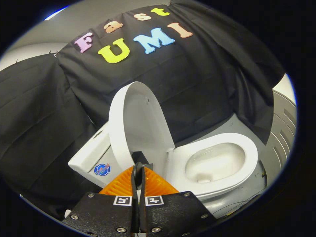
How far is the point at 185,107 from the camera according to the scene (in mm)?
1109

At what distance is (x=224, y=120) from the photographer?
3.914 feet

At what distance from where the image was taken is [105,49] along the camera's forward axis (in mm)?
859

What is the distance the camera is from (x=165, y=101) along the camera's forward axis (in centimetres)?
107.3

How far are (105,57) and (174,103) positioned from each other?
3.050ft

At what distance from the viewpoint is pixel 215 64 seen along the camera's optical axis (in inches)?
37.37

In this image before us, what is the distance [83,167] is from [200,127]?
1225mm

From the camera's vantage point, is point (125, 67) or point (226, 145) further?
point (125, 67)

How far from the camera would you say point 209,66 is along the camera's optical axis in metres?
0.966

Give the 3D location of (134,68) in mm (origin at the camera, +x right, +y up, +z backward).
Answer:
(-218, 583, -952)

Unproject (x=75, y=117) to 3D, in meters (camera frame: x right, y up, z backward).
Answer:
(-0.756, 0.021, -0.785)

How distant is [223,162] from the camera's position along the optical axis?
1.442ft

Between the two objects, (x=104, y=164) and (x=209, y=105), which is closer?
(x=104, y=164)

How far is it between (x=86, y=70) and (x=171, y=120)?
112.0 cm

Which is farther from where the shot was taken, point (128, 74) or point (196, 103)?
point (196, 103)

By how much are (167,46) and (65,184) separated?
5.677ft

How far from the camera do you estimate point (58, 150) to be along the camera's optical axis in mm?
540
